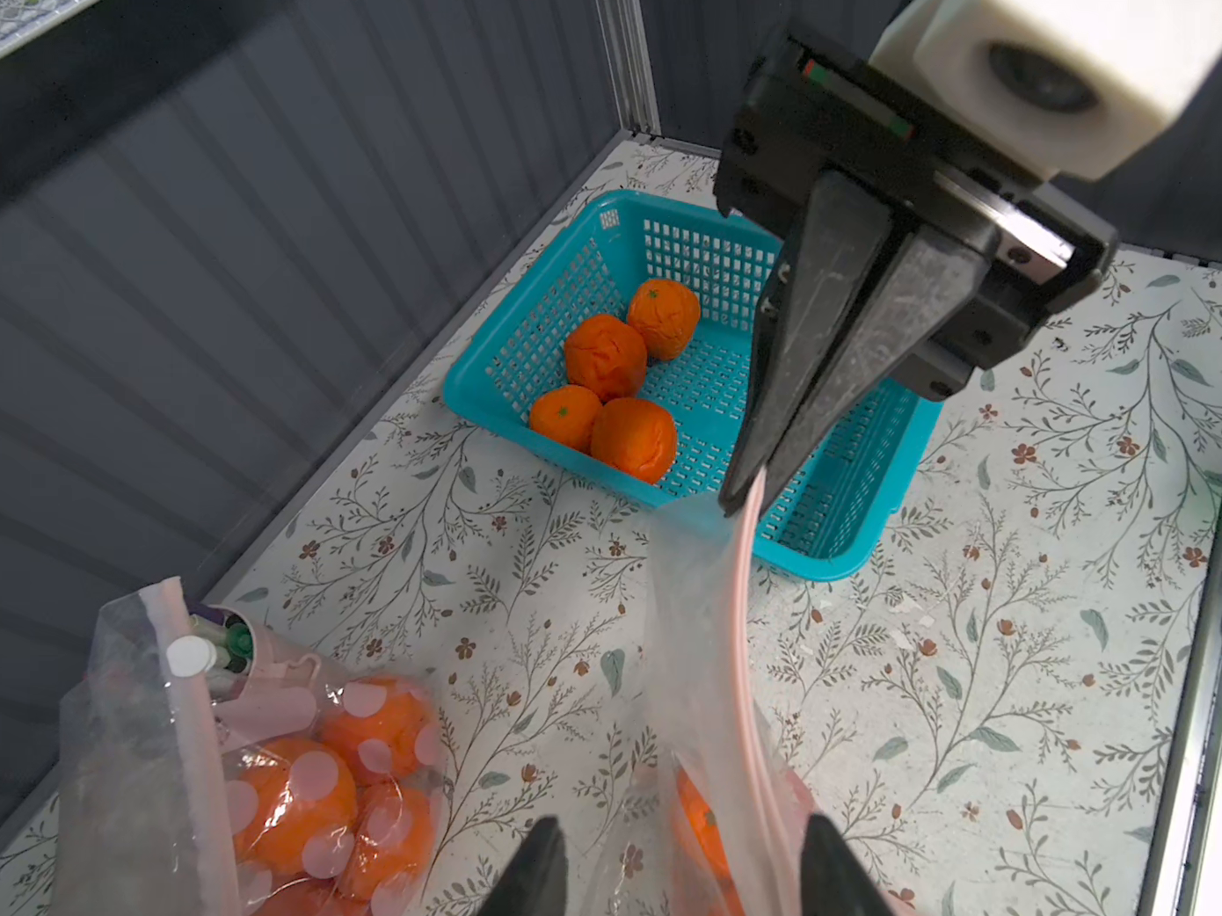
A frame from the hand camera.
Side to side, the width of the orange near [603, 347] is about 7.4 cm.
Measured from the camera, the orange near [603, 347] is 51.5 cm away.
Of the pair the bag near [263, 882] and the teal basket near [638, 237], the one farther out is the teal basket.
